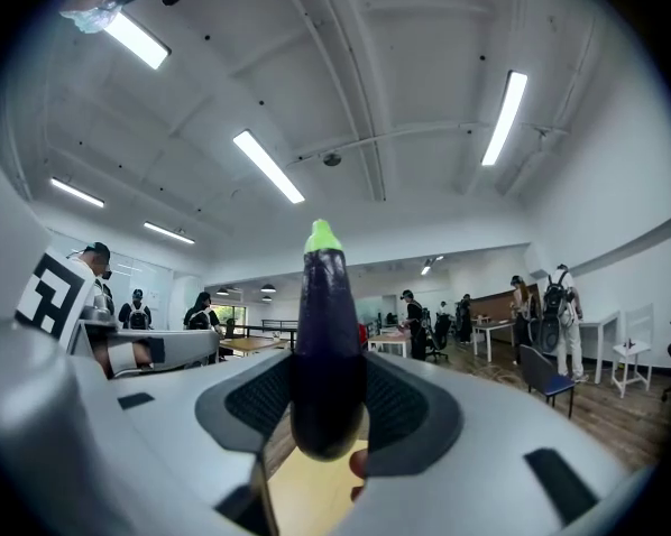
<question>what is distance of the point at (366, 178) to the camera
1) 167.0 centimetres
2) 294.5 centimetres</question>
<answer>2) 294.5 centimetres</answer>
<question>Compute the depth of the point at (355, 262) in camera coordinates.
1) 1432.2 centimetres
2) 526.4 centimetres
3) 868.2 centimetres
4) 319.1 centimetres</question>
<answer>4) 319.1 centimetres</answer>
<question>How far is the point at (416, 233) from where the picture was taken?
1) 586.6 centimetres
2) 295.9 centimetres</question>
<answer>2) 295.9 centimetres</answer>
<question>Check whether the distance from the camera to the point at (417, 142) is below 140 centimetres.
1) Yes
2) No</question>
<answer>2) No</answer>
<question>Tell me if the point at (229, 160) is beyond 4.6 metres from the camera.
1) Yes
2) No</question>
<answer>2) No</answer>
